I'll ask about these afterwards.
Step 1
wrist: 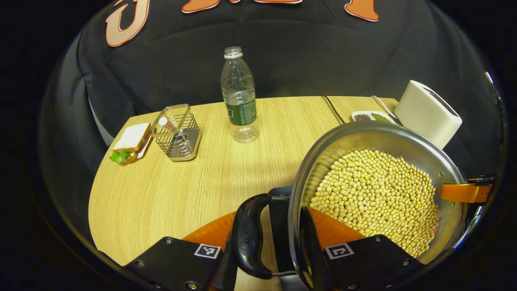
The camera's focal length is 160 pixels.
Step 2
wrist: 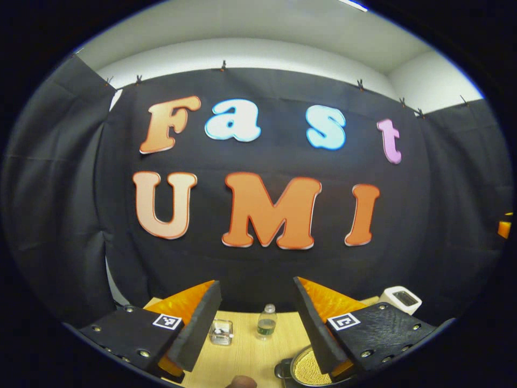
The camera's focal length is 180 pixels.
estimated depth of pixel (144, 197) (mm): 605
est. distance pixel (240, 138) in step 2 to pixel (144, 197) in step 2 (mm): 473
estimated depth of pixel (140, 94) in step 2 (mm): 571
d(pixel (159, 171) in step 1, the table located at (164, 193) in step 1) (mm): 82
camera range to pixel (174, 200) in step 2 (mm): 616
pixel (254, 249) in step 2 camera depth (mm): 645
